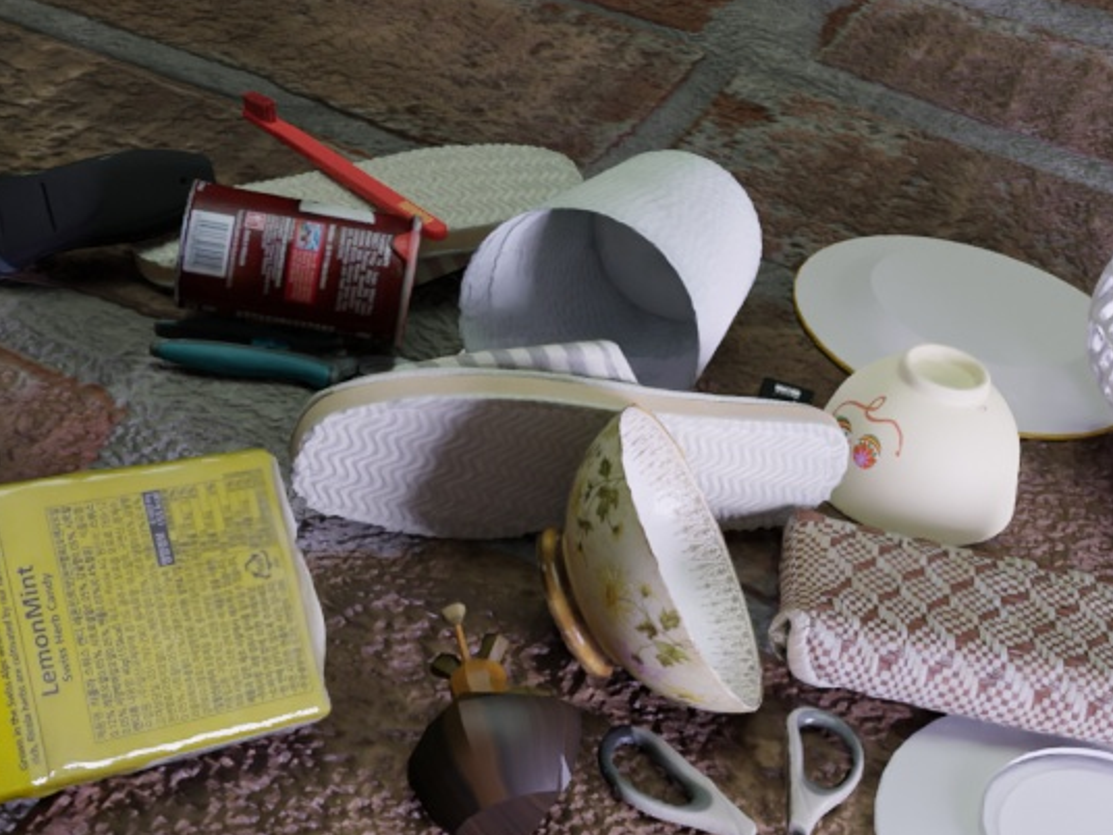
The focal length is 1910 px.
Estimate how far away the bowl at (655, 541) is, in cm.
84.4
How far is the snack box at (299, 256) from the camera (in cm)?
100.6
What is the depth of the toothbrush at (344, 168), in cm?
109.9
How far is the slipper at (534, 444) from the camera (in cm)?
91.4
